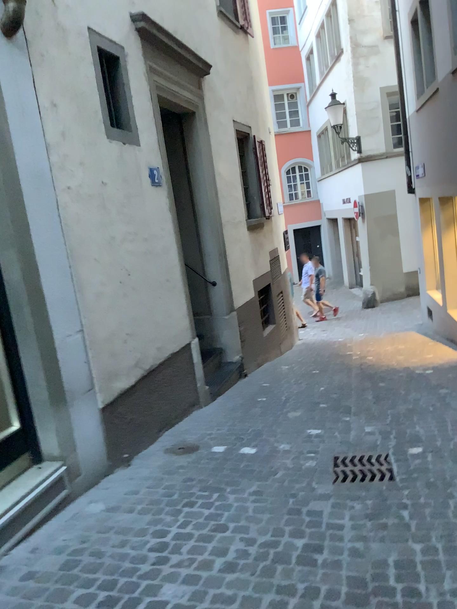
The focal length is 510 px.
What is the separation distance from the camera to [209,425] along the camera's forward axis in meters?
4.28

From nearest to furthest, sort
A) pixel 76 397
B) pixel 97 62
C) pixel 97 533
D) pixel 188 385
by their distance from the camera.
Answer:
pixel 97 533 → pixel 76 397 → pixel 97 62 → pixel 188 385

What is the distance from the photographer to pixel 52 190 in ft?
9.99

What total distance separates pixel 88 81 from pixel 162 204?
4.14 ft

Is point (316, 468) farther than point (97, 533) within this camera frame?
Yes

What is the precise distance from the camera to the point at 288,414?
4.54 m

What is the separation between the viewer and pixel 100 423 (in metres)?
3.40

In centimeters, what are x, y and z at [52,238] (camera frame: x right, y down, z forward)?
(-104, -36, 302)

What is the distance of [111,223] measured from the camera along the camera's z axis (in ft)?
12.1

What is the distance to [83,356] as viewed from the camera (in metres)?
3.20

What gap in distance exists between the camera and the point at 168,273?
181 inches

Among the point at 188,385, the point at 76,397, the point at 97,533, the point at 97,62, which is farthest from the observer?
the point at 188,385

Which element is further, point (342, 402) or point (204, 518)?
point (342, 402)

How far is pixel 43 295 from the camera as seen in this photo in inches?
113

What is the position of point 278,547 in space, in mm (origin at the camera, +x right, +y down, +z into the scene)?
(238, 1160, 2354)

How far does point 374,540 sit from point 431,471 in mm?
909

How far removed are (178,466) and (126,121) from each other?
270 centimetres

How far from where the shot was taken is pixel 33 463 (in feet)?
9.50

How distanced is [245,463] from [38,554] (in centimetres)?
143

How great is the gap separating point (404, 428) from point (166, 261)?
2.43 metres

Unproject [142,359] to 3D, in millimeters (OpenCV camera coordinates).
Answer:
(-668, 485, 3998)

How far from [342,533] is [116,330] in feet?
6.66
